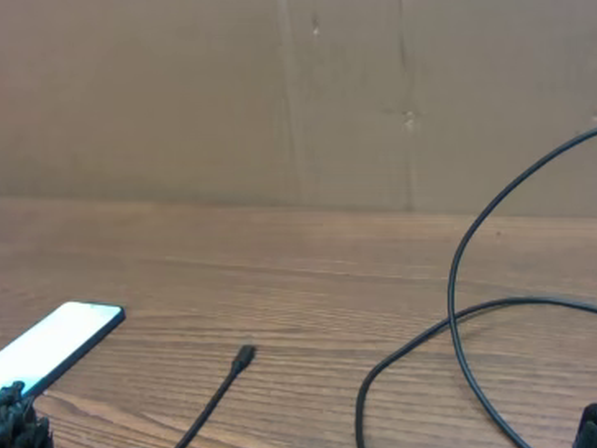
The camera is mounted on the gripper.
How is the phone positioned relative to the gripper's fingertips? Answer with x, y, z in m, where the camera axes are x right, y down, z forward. [-0.234, 0.069, 0.346]
